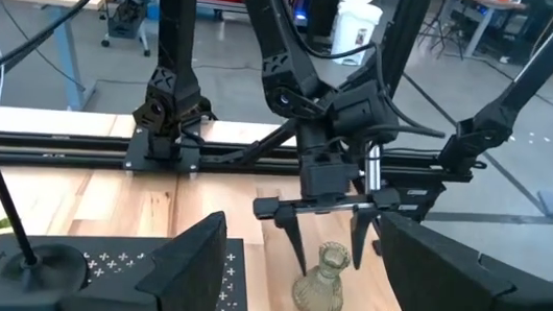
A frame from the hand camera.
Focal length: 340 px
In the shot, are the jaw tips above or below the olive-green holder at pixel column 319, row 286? above
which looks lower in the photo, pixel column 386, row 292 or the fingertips pixel column 386, row 292
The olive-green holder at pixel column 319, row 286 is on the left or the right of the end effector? right
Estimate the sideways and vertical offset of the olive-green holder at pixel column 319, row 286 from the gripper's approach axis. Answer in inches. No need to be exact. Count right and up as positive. 2, -9
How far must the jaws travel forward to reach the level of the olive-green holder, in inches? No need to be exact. 10
